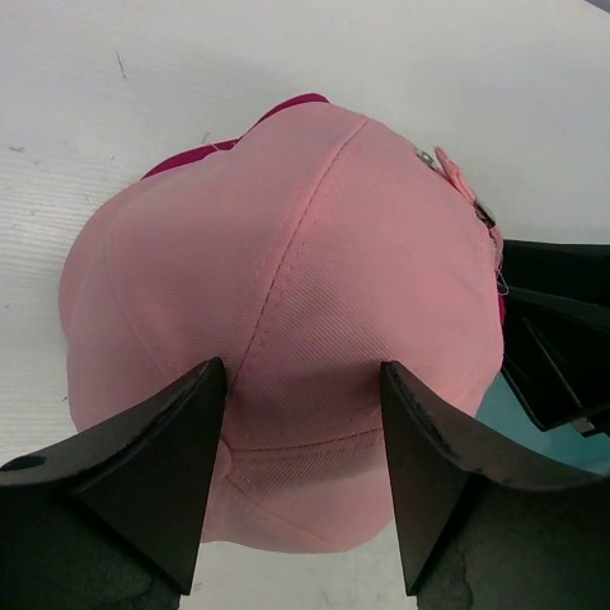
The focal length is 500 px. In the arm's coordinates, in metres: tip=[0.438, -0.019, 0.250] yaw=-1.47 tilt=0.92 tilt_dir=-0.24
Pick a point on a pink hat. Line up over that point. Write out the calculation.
Pink hat: pixel (308, 254)
Spot straight below the gripper: (304, 368)
Offset right in the picture ≈ 0.000 m
Offset up in the picture ≈ 0.033 m
Picture right, in the arm's axes = (cos(yaw), sin(yaw)) = (cos(-1.47), sin(-1.47)) = (0.101, -0.995)
Picture up, in the arm's axes = (-sin(yaw), cos(yaw)) = (0.995, 0.101)
Move = offset right × picture right + offset up × picture up = 0.000 × (0.101, -0.995) + 0.033 × (0.995, 0.101) = (0.033, 0.003) m
New position = tip + move = (0.438, -0.019) + (0.033, 0.003) = (0.471, -0.016) m
Distance to move = √(0.033² + 0.003²) = 0.033 m
Lined up to begin with (within 0.02 m)? 0.033 ≥ 0.02, so no
